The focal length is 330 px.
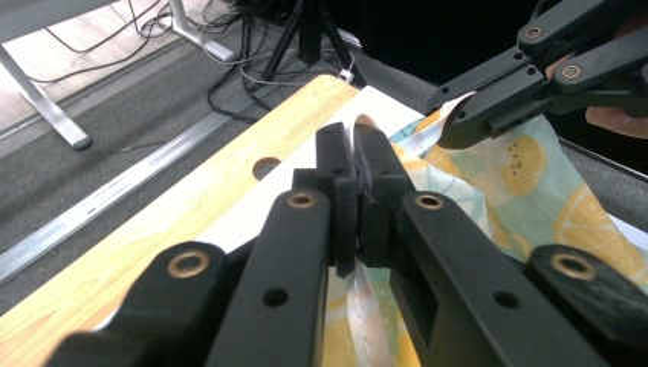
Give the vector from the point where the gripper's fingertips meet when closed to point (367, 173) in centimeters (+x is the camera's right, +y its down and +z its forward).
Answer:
(0.7, 0.2, -1.9)

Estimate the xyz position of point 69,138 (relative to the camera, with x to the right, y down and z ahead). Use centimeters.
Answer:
(-97.2, -17.3, 125.5)

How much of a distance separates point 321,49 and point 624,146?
1348mm

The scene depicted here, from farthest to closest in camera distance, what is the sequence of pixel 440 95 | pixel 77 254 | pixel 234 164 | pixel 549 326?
1. pixel 77 254
2. pixel 234 164
3. pixel 440 95
4. pixel 549 326

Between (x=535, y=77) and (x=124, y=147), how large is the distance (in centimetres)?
145.7

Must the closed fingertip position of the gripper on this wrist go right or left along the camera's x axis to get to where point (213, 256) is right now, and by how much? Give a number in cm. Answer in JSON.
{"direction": "left", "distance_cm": 2.6}

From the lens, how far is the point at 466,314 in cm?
5.1

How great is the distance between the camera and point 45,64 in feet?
4.966

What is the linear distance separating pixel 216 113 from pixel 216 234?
1132 mm

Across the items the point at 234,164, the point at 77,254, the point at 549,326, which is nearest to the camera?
the point at 549,326

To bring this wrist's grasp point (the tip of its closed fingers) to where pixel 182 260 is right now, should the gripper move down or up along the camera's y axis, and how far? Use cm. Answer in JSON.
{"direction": "down", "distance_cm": 2.0}

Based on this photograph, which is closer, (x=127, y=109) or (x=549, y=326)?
(x=549, y=326)

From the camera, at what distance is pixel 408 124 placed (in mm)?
549

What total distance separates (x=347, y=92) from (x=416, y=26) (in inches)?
28.42

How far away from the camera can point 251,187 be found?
492 mm

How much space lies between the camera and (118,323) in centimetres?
4.9

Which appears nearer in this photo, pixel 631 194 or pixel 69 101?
pixel 631 194

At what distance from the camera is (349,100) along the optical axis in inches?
24.29

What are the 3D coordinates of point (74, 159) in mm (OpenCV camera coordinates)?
(-944, -90, 1242)

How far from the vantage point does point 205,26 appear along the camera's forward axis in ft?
5.813

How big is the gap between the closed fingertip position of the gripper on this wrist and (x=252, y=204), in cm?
34.9

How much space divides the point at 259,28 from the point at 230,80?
0.460 metres

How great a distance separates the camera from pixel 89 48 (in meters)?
1.610

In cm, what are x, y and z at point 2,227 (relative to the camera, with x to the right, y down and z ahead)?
(-105.0, 14.2, 107.6)

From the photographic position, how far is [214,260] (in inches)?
2.50

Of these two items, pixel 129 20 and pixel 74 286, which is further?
pixel 129 20
